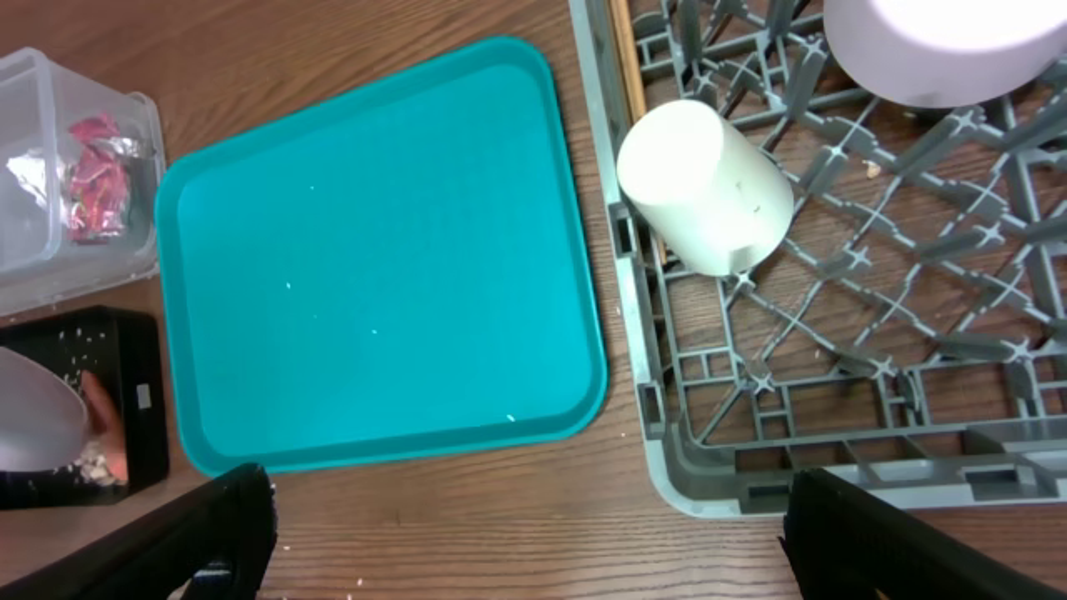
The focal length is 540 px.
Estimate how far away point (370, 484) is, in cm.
44.7
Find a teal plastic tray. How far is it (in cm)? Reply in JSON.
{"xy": [384, 325], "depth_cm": 44.5}
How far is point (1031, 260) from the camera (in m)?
0.296
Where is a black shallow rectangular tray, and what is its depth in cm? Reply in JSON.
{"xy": [102, 340], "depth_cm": 51.2}
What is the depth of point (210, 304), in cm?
51.0
